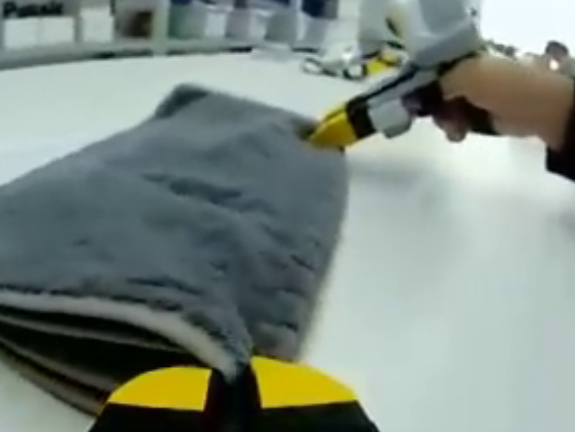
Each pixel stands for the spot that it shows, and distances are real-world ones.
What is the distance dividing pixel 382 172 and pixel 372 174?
18 millimetres

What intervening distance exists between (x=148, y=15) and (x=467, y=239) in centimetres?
324.2

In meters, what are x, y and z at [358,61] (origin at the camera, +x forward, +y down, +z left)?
(1.092, -0.408, -0.198)

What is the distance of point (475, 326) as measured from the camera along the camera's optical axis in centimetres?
19.9

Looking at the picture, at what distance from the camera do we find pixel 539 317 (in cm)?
20.6

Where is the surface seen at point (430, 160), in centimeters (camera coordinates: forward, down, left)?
(46.2, -5.9, -16.2)

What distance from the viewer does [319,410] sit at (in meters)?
0.087

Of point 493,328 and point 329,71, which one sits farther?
point 329,71

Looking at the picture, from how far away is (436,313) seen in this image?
0.207 meters

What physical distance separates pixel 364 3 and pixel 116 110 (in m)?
6.296

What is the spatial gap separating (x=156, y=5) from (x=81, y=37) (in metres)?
0.498

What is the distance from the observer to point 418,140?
21.43 inches

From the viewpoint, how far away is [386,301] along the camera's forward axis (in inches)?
8.40

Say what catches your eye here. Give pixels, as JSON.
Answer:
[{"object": "grey towel", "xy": [130, 219]}]

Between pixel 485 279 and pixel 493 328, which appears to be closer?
pixel 493 328

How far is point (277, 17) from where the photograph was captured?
356.3 cm

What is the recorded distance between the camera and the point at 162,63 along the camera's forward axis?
3.368ft

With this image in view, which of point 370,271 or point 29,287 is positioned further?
point 370,271
